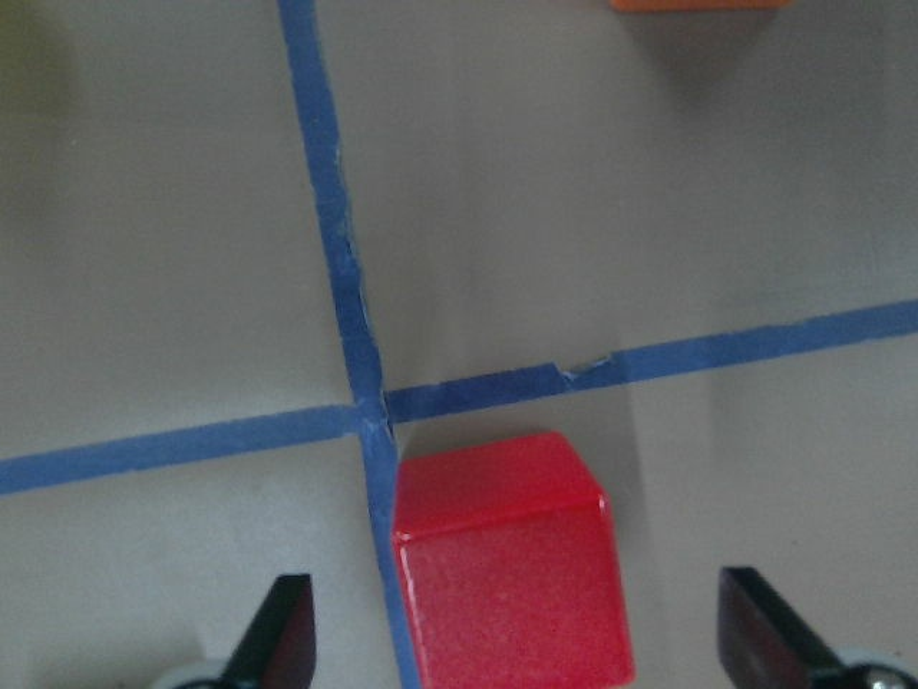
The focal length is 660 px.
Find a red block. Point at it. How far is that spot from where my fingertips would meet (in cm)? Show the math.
Where the fingertips would meet: at (512, 589), depth ≈ 16.0 cm
Red block: at (505, 541), depth ≈ 14.8 cm
Ahead = object depth - fingertip depth = 14.8 - 16.0 = -1.2 cm
Right of the fingertips ≈ -0.2 cm
Down from the fingertips ≈ -1.5 cm
Straight-line distance = sqrt(ahead^2 + right^2 + down^2) = sqrt((-1.2)^2 + (-0.2)^2 + (-1.5)^2) = 1.9 cm
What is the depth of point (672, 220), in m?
0.19
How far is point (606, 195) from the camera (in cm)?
18.6
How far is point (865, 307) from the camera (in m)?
0.20
